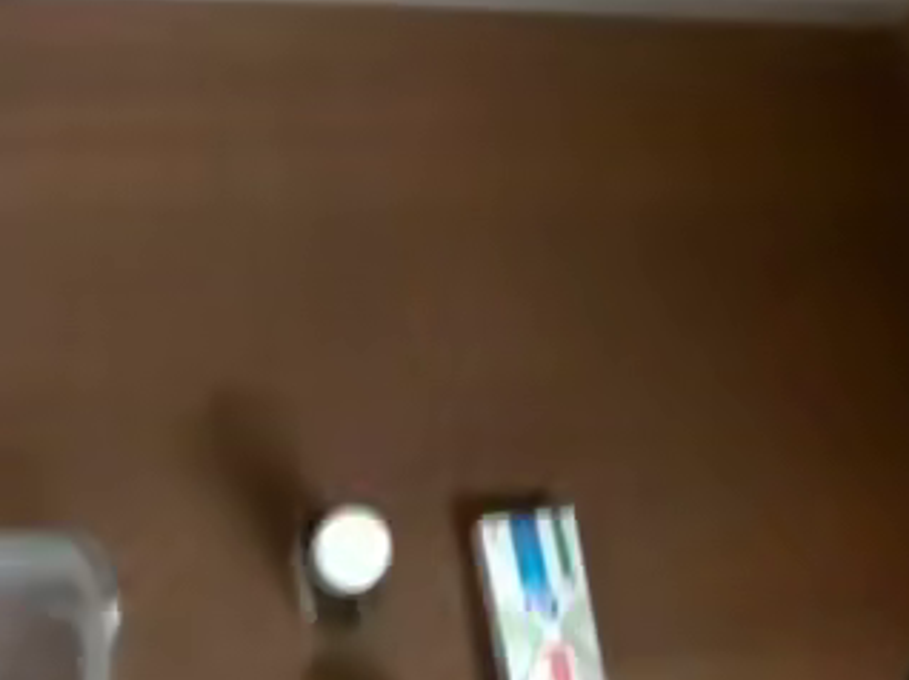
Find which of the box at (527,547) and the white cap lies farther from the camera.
The box sits farther back.
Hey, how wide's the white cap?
Something like 3.1 cm.
